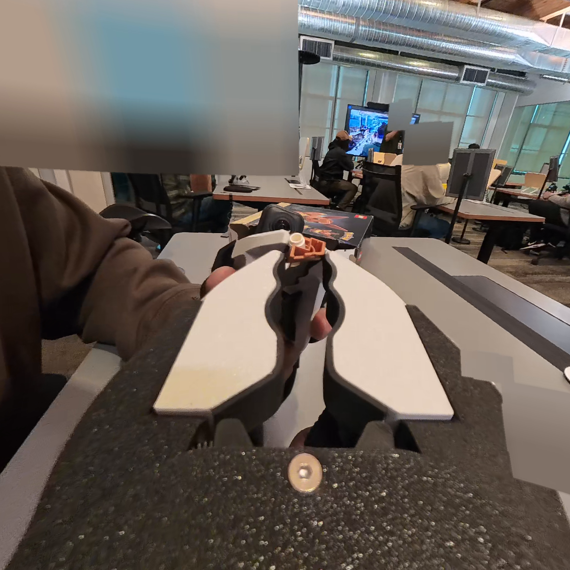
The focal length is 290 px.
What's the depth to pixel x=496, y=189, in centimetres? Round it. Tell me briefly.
The estimated depth of pixel x=496, y=189 from the camera is 418 cm.
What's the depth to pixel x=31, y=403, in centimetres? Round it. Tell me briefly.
The estimated depth of pixel x=31, y=403 from the camera is 29 cm.
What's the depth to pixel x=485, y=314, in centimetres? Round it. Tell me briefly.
The estimated depth of pixel x=485, y=314 from the camera is 46 cm.
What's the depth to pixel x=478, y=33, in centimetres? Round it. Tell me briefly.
The estimated depth of pixel x=478, y=33 from the camera is 387 cm.
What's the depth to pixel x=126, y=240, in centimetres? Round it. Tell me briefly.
The estimated depth of pixel x=126, y=240 from the camera is 37 cm.
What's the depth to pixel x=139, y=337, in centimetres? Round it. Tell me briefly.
The estimated depth of pixel x=139, y=337 from the camera is 30 cm.
